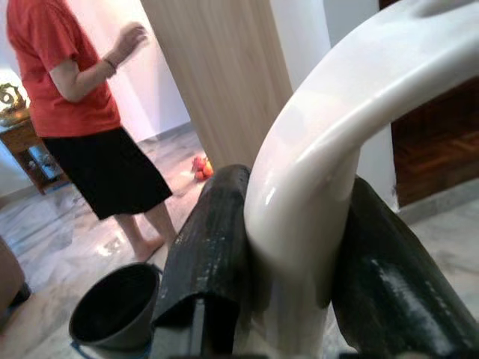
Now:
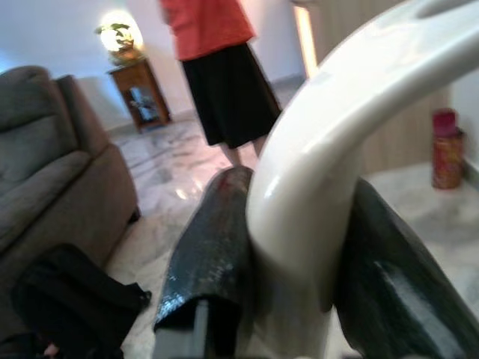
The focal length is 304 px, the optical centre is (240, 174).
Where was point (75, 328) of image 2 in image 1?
out of view
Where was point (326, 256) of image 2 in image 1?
on the gripper
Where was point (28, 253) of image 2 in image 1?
out of view
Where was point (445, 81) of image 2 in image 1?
on the gripper
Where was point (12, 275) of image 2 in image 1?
out of view
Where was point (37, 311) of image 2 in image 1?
out of view
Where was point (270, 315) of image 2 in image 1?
on the gripper
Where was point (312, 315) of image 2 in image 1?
on the gripper
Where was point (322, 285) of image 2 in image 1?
on the gripper
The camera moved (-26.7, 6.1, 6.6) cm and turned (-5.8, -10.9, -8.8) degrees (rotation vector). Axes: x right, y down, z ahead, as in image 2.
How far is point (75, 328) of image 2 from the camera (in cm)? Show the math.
Same point in image 1: out of view, so can't triangulate
Depth ≈ 94.7 cm
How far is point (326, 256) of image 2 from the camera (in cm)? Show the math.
Same point in image 1: it moves with the camera, so can't triangulate
Depth ≈ 6.1 cm
